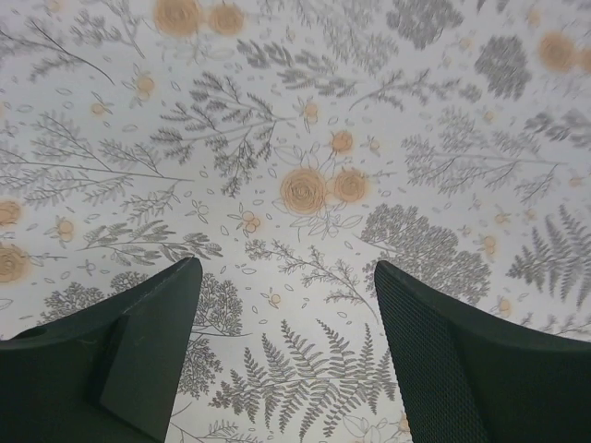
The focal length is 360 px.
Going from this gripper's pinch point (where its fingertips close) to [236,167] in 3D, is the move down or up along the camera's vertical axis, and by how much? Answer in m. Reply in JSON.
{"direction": "up", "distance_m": 0.066}

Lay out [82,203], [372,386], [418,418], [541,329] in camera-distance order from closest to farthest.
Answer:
[418,418] < [82,203] < [372,386] < [541,329]

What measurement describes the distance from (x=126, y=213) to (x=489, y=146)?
32.7cm

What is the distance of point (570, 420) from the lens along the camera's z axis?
0.165ft

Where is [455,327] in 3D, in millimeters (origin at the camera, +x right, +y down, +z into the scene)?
(37, 23, 80)

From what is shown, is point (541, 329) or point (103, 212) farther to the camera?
point (541, 329)

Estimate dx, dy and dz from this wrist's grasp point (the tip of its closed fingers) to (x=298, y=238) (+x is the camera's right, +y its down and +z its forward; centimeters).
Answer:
(1.0, -0.6, 15.7)

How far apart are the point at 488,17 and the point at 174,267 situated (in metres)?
0.38

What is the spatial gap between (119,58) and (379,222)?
25.7 cm

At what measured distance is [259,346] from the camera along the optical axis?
0.30 meters

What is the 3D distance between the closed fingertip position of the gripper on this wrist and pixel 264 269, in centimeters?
15.4

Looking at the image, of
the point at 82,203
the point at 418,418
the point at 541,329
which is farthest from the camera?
the point at 541,329

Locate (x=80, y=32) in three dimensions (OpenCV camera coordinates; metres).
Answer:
(-0.168, -0.155, 0.289)

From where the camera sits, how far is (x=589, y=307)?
34.2 cm

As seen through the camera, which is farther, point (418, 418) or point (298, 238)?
point (298, 238)

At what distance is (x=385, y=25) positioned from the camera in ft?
1.07

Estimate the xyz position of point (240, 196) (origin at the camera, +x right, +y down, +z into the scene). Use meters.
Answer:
(-0.040, -0.024, 0.301)

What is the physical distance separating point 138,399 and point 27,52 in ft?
1.03

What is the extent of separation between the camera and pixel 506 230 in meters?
0.33

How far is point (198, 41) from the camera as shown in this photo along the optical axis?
302 millimetres

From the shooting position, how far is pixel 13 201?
27.7 centimetres

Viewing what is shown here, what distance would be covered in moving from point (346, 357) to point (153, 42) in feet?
1.01

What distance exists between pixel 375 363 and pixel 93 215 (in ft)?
0.86

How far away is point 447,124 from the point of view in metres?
0.33

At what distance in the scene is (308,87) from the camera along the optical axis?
31.3 centimetres

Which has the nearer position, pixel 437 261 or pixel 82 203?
pixel 82 203

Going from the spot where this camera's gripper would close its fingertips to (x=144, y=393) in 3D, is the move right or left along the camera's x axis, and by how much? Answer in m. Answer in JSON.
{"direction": "left", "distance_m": 0.037}
